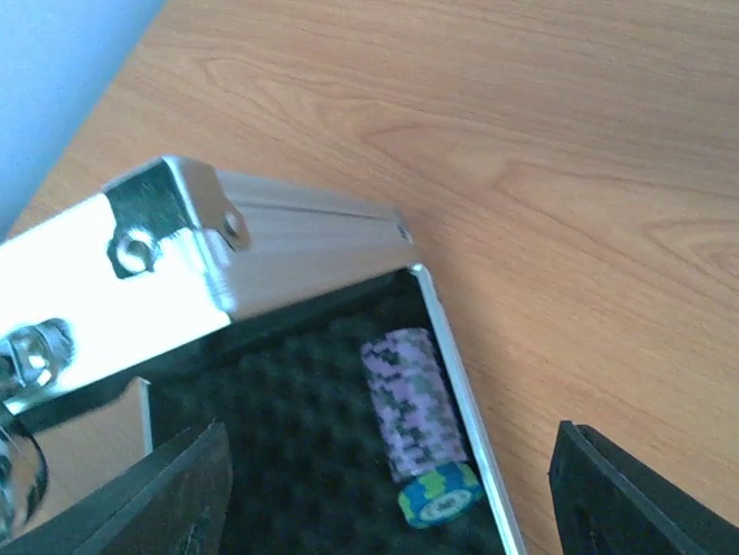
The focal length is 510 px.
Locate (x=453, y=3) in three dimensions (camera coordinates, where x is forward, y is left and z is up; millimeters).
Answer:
(375, -63, 205)

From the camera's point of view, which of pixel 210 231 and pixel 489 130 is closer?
pixel 210 231

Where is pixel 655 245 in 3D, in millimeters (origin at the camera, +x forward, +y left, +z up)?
(273, -156, 17)

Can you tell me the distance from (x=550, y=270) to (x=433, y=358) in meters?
0.088

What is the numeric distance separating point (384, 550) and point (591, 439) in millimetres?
219

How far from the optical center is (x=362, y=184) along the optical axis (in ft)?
1.180

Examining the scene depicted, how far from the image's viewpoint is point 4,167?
1.738ft

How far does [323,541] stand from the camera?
279 mm

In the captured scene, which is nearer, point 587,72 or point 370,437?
point 370,437

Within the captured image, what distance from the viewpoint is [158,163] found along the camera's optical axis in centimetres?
9.7

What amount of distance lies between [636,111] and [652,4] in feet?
0.254

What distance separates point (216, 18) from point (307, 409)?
1.255 feet

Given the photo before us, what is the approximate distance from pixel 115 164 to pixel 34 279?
42.1 centimetres

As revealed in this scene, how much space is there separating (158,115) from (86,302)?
0.426 metres

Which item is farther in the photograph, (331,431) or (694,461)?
(331,431)

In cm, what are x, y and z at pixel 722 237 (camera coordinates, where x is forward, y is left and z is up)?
(26.0, -18.6, 2.1)

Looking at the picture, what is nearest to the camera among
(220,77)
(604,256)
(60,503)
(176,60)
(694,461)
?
(694,461)

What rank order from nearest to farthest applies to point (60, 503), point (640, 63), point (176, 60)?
point (640, 63), point (60, 503), point (176, 60)

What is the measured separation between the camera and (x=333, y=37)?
41.3cm

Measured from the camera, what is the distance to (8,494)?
10.1cm

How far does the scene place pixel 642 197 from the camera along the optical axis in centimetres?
28.2

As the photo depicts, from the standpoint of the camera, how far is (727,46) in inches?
11.28

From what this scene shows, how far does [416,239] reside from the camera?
1.087 ft
